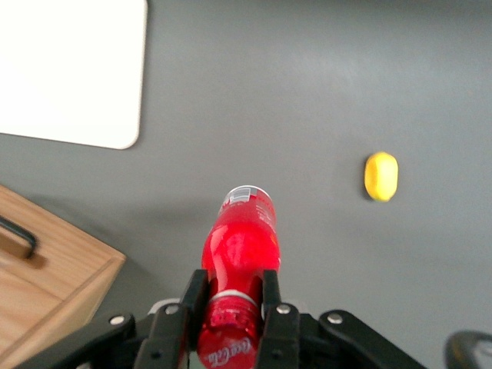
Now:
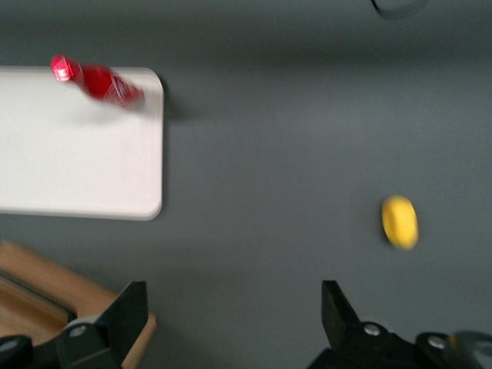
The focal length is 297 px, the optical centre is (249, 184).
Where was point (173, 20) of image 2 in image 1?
out of view
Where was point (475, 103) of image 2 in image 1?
[473, 62]
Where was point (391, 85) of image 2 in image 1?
[393, 33]
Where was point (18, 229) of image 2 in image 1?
out of view
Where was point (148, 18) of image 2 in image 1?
out of view
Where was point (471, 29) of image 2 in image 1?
out of view
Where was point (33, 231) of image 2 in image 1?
out of view
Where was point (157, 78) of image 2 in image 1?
out of view
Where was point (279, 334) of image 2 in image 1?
hidden
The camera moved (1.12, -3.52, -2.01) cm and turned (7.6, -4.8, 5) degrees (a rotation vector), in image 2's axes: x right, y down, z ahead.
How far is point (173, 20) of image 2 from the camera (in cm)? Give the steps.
In image 1: out of view, so can't triangulate
Estimated depth ≈ 53.6 cm
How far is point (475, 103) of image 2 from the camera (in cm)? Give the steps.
In image 1: (473, 62)
Lens distortion: small
Corrected for the turn = (473, 62) rotated by (-7.6, 4.8, -5) degrees = (492, 79)
Disparity in y = 79 - 103 = -24 px
Pixels from centre = 79 - 184 = -105 px
Depth = (focal length * move down - pixels from centre * move ahead) / disparity = (297 * (-3.52) - (-105) * (-2.01)) / (-24) = (-1045.44 - 211.05) / (-24) = -1256.49 / (-24) = 52.4 cm
